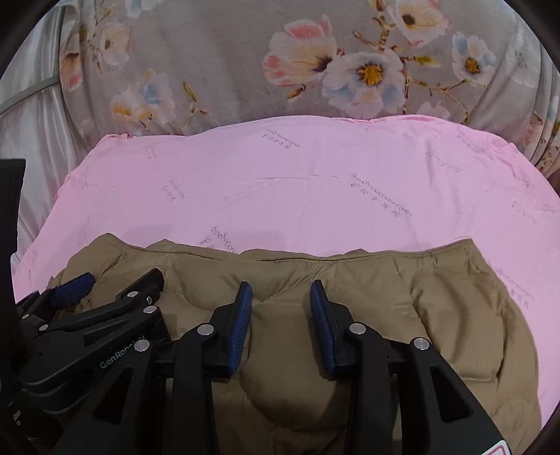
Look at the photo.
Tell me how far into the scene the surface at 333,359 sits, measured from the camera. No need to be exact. 0.07 metres
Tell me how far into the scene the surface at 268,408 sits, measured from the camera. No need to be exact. 0.08 metres
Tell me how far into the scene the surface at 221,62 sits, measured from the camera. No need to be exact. 0.38 metres
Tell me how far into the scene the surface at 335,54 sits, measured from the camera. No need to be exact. 0.35 metres
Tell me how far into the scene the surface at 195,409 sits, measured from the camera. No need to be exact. 0.04 metres
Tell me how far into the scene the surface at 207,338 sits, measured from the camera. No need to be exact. 0.07 metres
